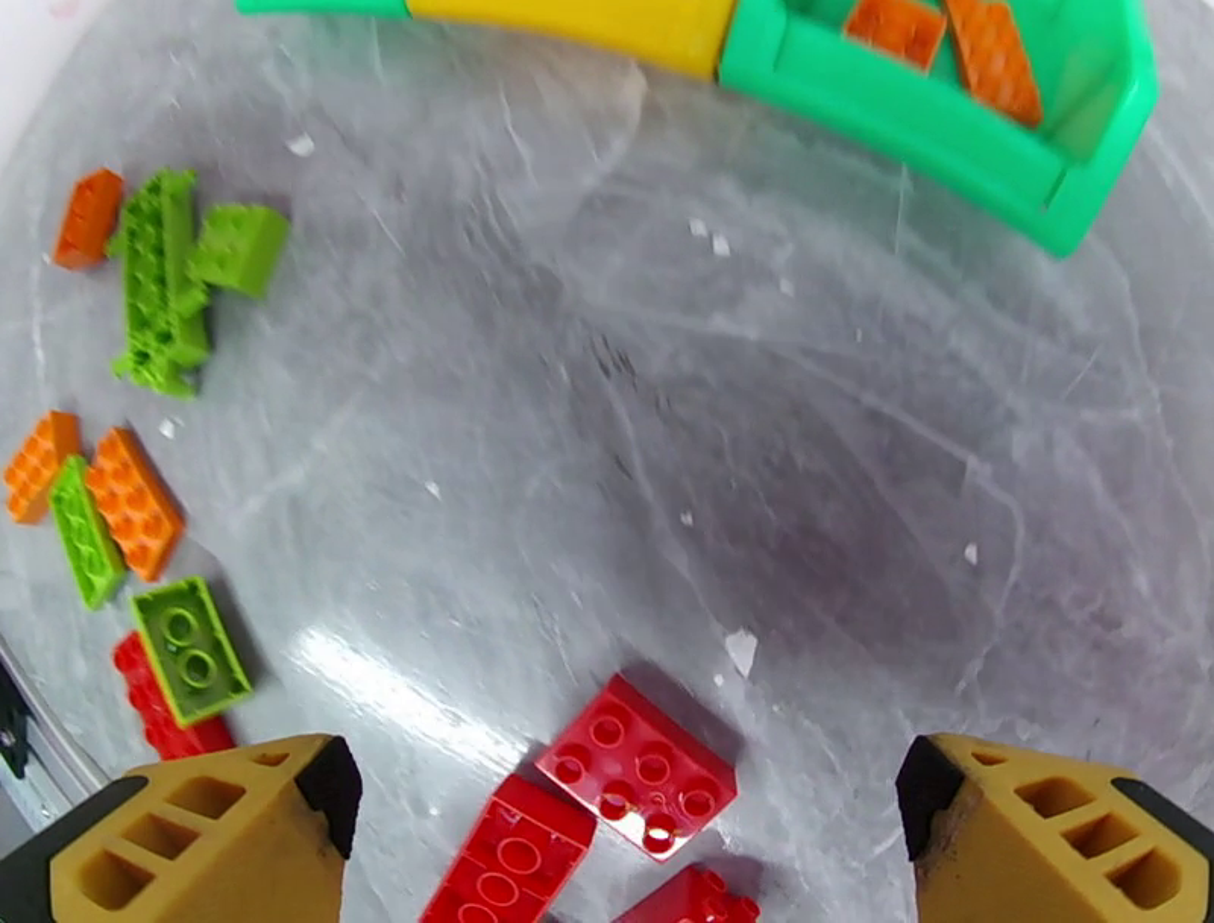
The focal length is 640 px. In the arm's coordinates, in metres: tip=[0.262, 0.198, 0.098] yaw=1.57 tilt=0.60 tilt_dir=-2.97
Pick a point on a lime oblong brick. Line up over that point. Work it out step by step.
Lime oblong brick: at (182, 632)
Where the gripper would land: (667, 671)
Error right in the picture ~ -0.169 m
Error up in the picture ~ 0.001 m
Picture right, in the arm's axes = (cos(yaw), sin(yaw)) = (cos(1.57), sin(1.57)) = (0.001, 1.000)
Picture up, in the arm's axes = (-sin(yaw), cos(yaw)) = (-1.000, 0.001)
Move = error right * picture right + error up * picture up = -0.169 * (0.001, 1.000) + 0.001 * (-1.000, 0.001) = (-0.001, -0.169) m
Goal = tip + move = (0.262, 0.198) + (-0.001, -0.169) = (0.261, 0.029) m
Distance to move = sqrt((-0.001)**2 + (-0.169)**2) = 0.169 m
Lined up before the move (within 0.02 m)? 0.169 >= 0.02, so no
